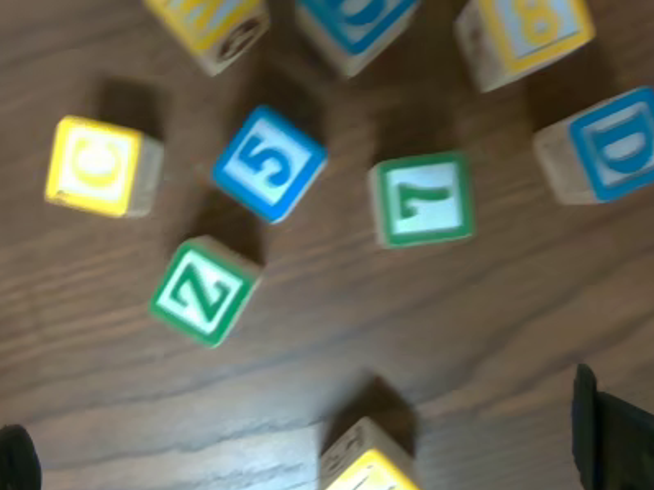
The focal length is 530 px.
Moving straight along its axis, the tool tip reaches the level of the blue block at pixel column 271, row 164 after 11.3 cm.
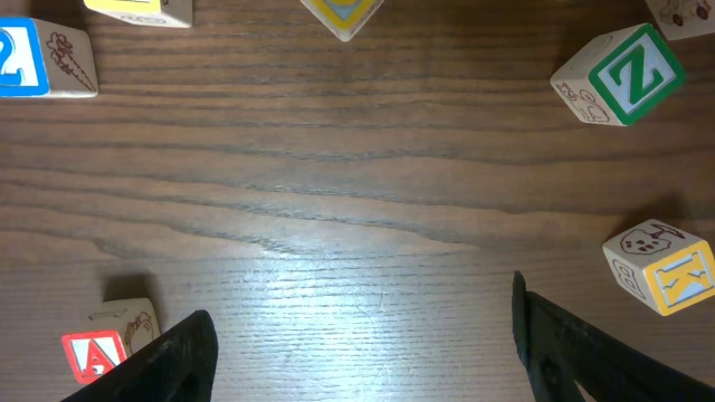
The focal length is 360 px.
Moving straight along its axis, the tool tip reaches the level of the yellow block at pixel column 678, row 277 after 6.7 cm.
